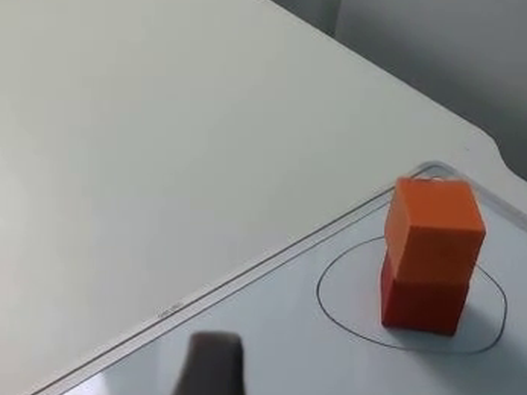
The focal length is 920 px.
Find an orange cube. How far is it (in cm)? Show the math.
Position in the image: (435, 224)
Opposite edges: (433, 283), (436, 181)
Size in the image = sqrt((436 - 433)^2 + (283 - 181)^2) = 102 px
Actual size ≈ 6.7 cm
Distance from the camera = focal length * actual size / size in the image = 920 * 6.7 / 102 = 60.4 cm
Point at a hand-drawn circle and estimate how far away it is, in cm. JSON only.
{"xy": [347, 290], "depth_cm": 67.8}
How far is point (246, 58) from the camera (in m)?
0.940
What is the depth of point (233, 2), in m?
1.032
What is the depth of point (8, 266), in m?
0.684
